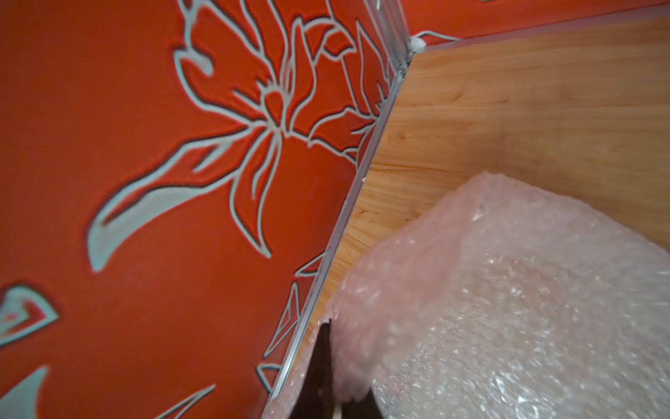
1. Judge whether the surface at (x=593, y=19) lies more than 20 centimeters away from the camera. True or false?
true
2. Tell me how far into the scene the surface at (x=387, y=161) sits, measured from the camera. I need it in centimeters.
35.3 centimeters
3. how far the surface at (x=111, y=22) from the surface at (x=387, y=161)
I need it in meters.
0.307 meters
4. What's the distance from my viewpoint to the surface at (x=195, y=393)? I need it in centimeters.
27.7 centimeters
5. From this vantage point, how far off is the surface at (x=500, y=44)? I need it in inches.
12.7 inches
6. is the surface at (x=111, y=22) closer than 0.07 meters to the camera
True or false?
false
